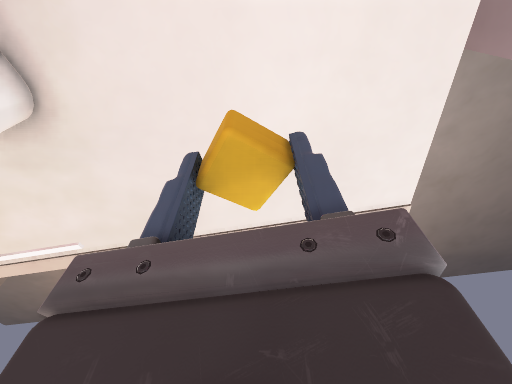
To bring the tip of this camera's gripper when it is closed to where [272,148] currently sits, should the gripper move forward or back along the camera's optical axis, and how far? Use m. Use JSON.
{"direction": "back", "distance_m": 0.032}

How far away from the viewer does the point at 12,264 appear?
0.60 m

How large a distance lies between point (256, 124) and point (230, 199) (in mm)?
48

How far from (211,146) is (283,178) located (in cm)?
4.6

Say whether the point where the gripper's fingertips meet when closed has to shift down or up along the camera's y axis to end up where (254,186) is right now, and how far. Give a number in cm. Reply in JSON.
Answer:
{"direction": "down", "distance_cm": 2.2}

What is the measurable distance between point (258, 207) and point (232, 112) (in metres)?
0.06

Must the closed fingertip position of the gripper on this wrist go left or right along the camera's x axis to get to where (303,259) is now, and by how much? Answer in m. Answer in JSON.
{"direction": "right", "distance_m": 0.019}

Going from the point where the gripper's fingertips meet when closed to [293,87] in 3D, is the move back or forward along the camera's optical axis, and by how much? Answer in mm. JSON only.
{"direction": "forward", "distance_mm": 171}

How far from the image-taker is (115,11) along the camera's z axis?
0.26 m

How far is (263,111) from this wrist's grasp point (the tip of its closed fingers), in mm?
218

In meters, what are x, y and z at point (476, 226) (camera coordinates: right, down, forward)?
(1.675, 0.262, 1.695)

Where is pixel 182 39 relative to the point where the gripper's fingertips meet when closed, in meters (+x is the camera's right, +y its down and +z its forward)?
(-0.087, -0.169, 0.131)

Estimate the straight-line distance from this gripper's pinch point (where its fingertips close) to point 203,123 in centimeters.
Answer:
23.4

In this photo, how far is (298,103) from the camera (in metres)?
0.34

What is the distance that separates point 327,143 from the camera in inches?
15.11

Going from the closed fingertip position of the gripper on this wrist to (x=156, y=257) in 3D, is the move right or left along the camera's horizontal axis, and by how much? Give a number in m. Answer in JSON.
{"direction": "left", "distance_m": 0.025}

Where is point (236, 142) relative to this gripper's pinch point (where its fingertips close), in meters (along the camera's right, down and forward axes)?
(-0.003, 0.000, -0.039)

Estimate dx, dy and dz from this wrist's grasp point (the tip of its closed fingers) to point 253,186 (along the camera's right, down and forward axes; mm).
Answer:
(5, 22, -20)

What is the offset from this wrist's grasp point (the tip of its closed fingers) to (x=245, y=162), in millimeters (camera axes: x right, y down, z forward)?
(1, 9, -31)

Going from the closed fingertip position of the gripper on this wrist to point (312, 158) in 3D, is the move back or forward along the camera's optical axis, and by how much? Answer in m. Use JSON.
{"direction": "back", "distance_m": 0.038}
